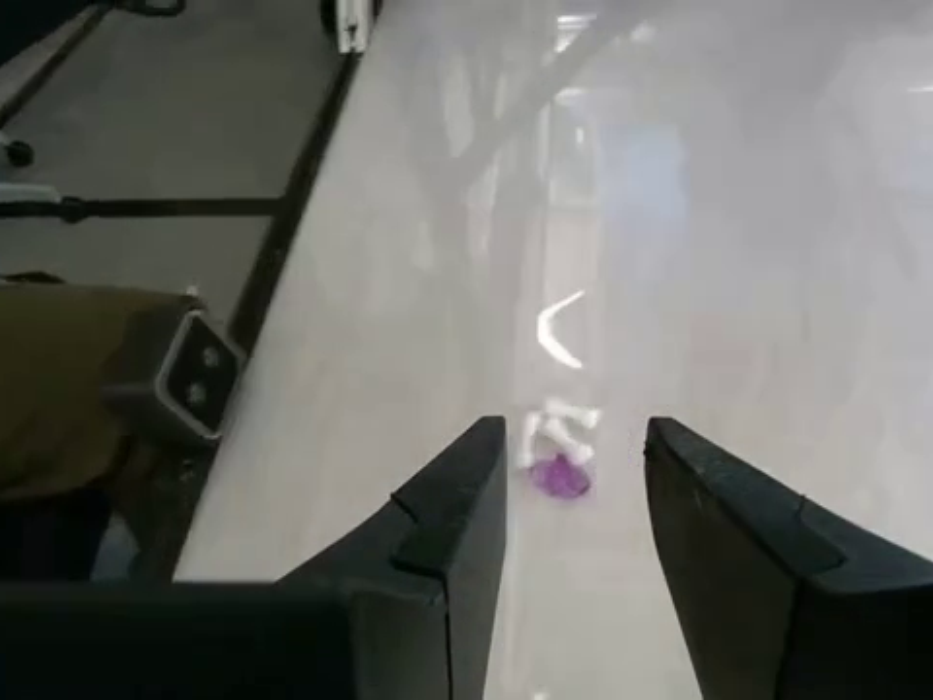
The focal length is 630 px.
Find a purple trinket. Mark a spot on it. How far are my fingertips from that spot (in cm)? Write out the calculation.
Where the fingertips would meet: pixel (592, 452), depth ≈ 10.9 cm
Purple trinket: pixel (560, 479), depth ≈ 25.1 cm
Forward = object depth − fingertip depth = 25.1 − 10.9 = 14.2 cm
Right of the fingertips ≈ 0.1 cm
Down from the fingertips ≈ 3.5 cm
Total distance = √(forward² + right² + down²) = √(14.2² + 0.1² + 3.5²) = 14.6 cm
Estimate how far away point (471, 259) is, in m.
0.327
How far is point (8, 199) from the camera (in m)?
1.695
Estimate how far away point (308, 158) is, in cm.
38.9
